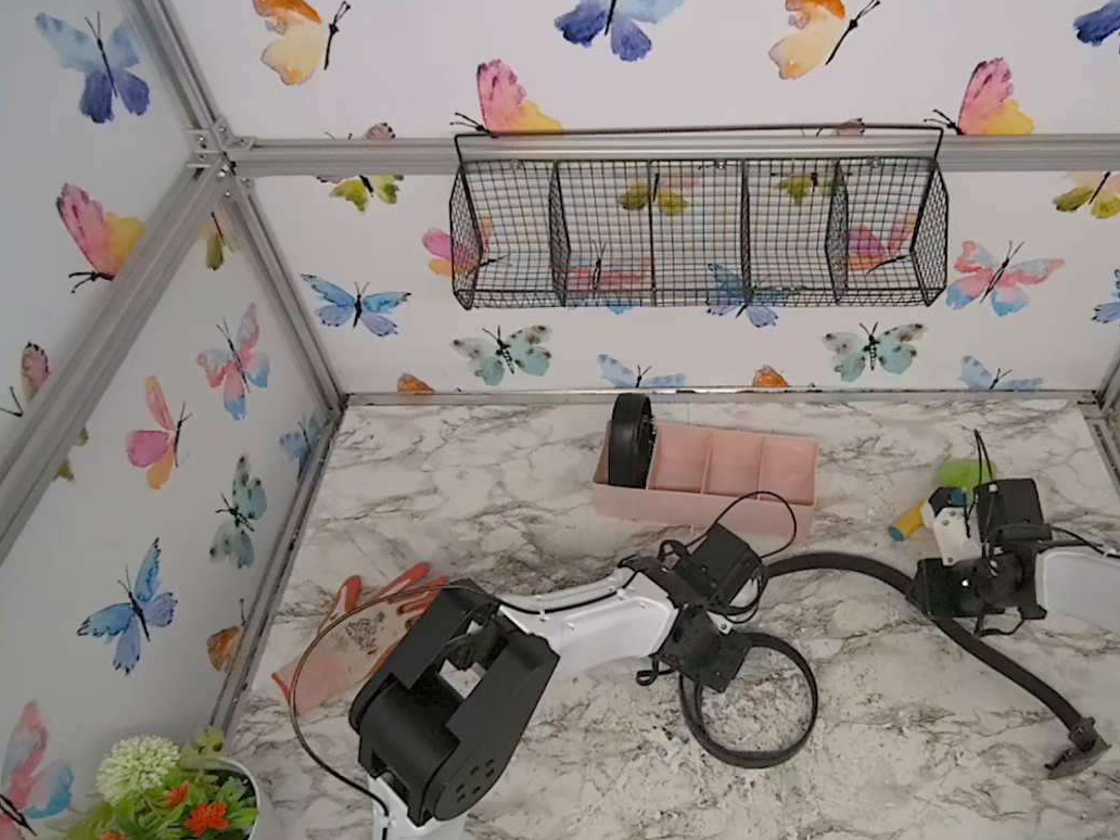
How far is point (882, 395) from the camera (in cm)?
127.8
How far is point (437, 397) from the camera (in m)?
1.274
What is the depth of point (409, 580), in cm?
100.8
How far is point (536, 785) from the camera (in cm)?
87.3
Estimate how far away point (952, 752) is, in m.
0.894
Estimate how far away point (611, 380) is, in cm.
126.3
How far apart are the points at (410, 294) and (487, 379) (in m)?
0.179
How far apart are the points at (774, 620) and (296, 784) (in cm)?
56.0
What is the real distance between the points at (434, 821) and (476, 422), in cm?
77.8
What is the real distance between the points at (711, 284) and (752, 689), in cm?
53.9
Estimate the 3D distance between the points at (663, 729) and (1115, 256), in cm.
83.6
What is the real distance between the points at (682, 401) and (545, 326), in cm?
23.3
